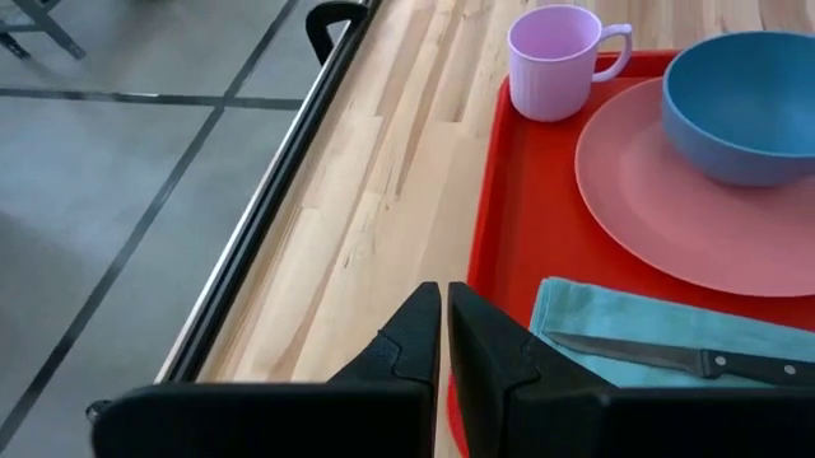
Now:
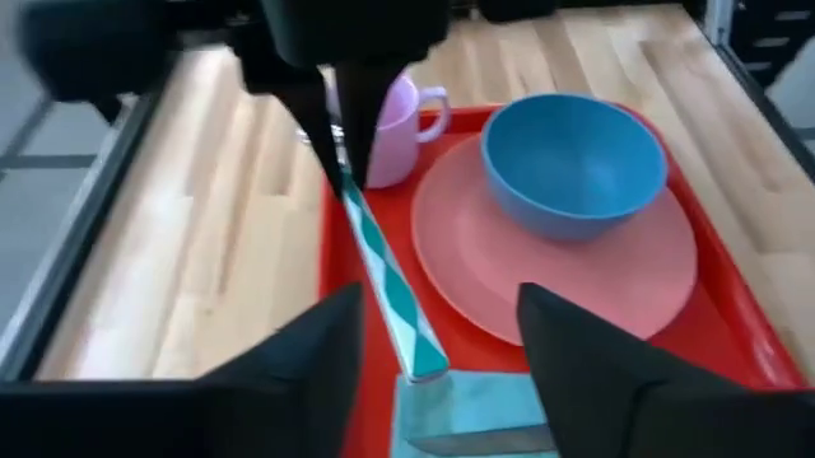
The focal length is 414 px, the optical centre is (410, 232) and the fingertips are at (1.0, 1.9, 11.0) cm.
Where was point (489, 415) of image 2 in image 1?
[624, 328]
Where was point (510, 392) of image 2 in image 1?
[649, 313]
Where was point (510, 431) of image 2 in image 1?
[642, 345]
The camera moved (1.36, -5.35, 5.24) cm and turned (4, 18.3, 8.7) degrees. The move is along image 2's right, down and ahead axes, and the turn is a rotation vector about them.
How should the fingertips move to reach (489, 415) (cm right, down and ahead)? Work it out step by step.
Match in image 1: (624, 328)
Lens distortion: small
With the camera's turn undone = (624, 328) rotated by (-4, -18.3, -8.7) degrees = (491, 326)
Parallax in y = 326 - 415 = -89 px
Pixels from centre = 326 - 232 = 94 px
Depth = (focal length · move down - pixels from centre · move ahead) / parallax = (414 · (-5.35) - 94 · 5.24) / (-89) = (-2214.9 - 492.56) / (-89) = -2707.46 / (-89) = 30.4 cm
Right of the camera = (x - centre x) · depth / focal length = (489 - 410) · 30.4 / 414 = 5.8 cm
Down from the camera = (y - centre y) · depth / focal length = (415 - 232) · 30.4 / 414 = 13.4 cm
Offset = (right, down, depth) - fingertips = (5.8, 13.4, 30.4) - (1.0, 1.9, 11.0) = (4.8, 11.5, 19.4) cm
Between the fingers? no
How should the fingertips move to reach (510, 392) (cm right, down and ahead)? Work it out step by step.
Match in image 1: (649, 313)
Lens distortion: small
With the camera's turn undone = (649, 313) rotated by (-4, -18.3, -8.7) degrees = (508, 308)
Parallax in y = 308 - 392 = -84 px
Pixels from centre = 308 - 232 = 76 px
Depth = (focal length · move down - pixels from centre · move ahead) / parallax = (414 · (-5.35) - 76 · 5.24) / (-84) = (-2214.9 - 398.24) / (-84) = -2613.14 / (-84) = 31.1 cm
Right of the camera = (x - centre x) · depth / focal length = (510 - 410) · 31.1 / 414 = 7.5 cm
Down from the camera = (y - centre y) · depth / focal length = (392 - 232) · 31.1 / 414 = 12.0 cm
Offset = (right, down, depth) - fingertips = (7.5, 12.0, 31.1) - (1.0, 1.9, 11.0) = (6.5, 10.1, 20.1) cm
Between the fingers? no
